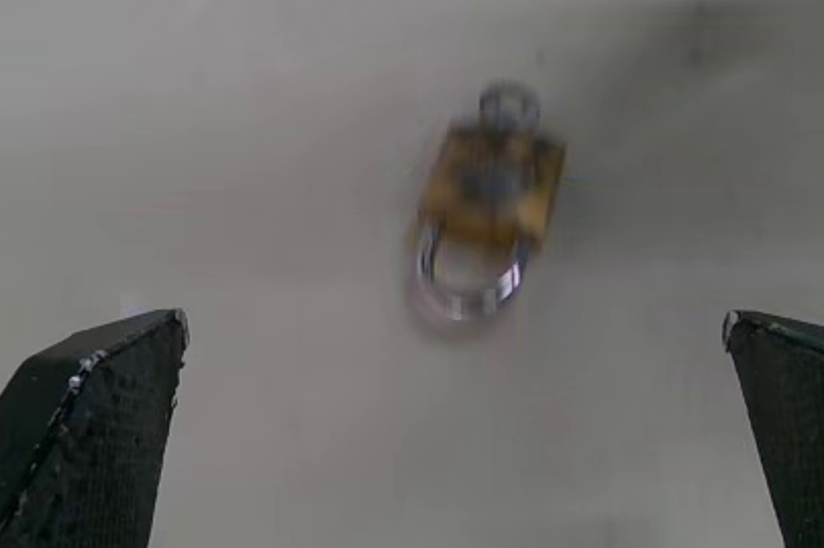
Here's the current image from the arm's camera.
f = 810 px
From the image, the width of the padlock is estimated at 23mm.
